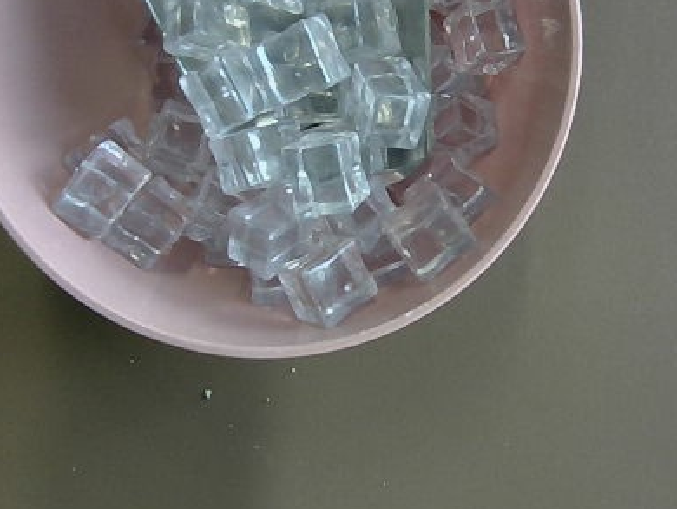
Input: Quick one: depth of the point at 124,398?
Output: Maybe 35.7 cm.
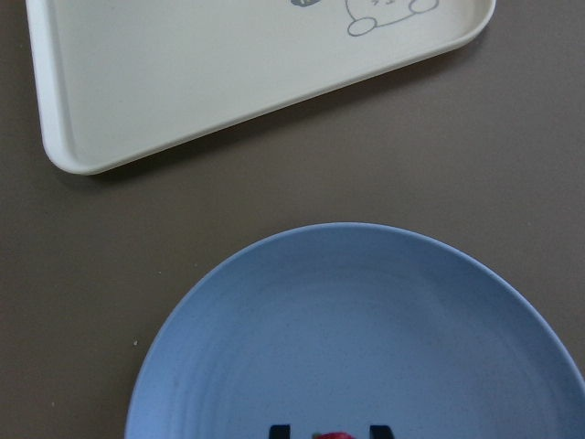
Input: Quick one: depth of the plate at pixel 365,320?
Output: Maybe 22.9 cm.
